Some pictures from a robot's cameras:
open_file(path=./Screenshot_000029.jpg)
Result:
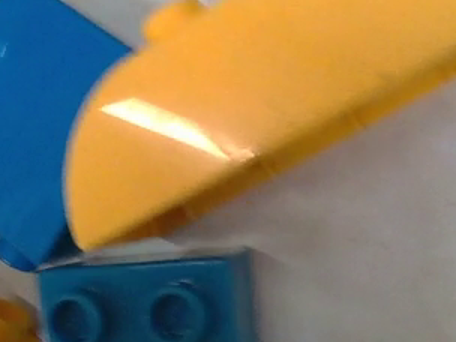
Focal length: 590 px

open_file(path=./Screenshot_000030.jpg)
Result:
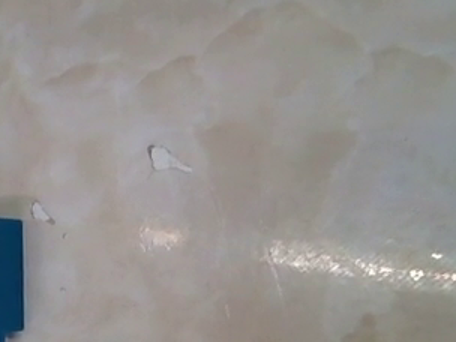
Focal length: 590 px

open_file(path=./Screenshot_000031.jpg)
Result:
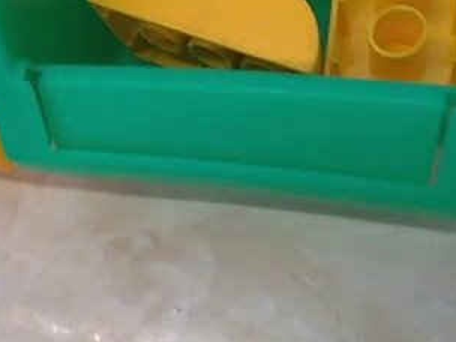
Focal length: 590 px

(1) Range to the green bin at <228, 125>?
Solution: 131 mm
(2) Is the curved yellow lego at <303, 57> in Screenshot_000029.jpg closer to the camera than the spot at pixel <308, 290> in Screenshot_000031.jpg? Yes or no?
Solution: Yes
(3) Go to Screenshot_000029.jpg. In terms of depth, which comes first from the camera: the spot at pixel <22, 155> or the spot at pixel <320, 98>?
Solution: The spot at pixel <320, 98>
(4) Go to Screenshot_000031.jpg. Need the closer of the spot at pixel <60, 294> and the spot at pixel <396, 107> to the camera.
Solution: The spot at pixel <396, 107>
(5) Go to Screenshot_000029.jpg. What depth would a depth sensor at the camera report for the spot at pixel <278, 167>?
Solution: 102 mm
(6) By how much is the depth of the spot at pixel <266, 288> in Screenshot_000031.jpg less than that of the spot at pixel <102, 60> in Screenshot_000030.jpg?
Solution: 34 mm
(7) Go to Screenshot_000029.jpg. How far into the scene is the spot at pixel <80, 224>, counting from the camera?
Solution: 77 mm
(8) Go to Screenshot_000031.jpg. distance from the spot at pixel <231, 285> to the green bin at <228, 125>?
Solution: 51 mm
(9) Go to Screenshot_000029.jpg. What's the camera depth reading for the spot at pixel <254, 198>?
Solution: 104 mm
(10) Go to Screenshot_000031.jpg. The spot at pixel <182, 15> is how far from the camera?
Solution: 148 mm
